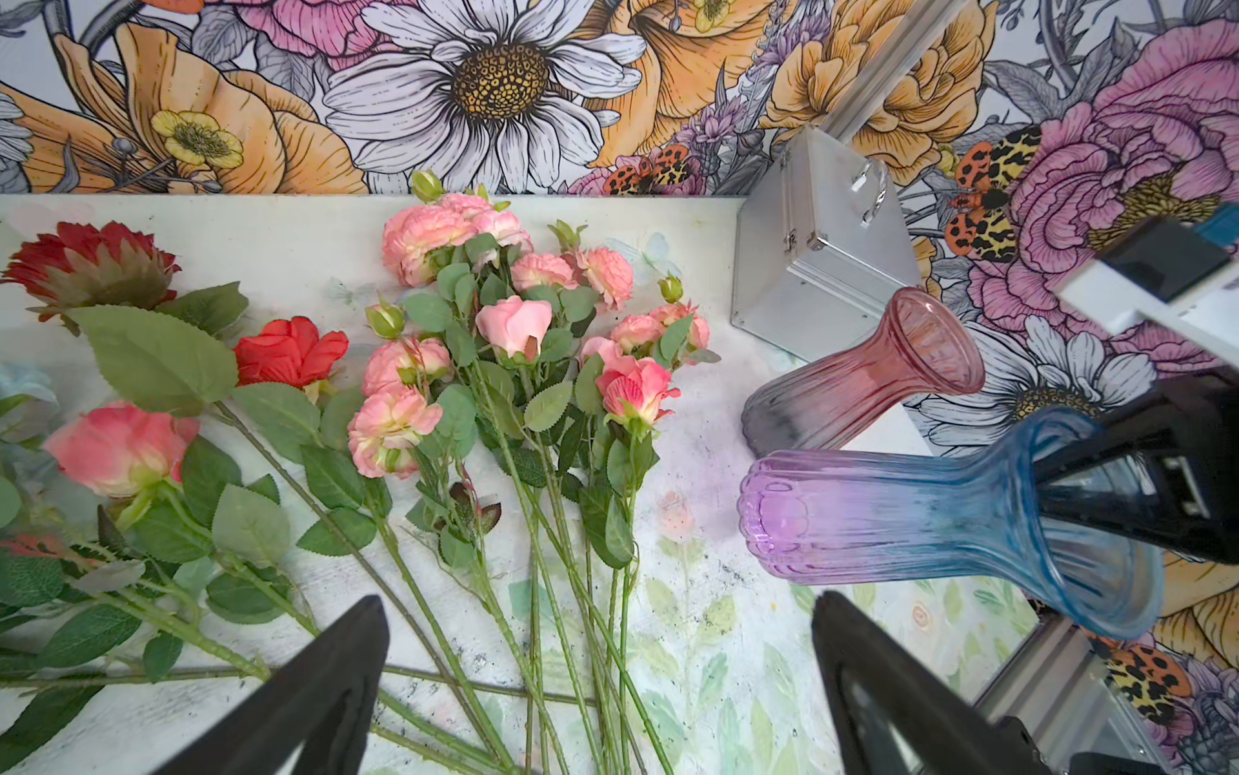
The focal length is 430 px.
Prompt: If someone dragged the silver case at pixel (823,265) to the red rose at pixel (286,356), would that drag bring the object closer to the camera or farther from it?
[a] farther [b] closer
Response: [b]

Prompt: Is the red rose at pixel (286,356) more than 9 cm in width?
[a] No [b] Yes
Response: [a]

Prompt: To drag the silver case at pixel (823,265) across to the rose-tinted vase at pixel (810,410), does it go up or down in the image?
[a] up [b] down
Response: [b]

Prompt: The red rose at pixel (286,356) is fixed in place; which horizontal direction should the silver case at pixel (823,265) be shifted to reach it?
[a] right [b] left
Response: [b]

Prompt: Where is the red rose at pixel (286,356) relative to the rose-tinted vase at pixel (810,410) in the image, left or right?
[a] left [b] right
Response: [a]

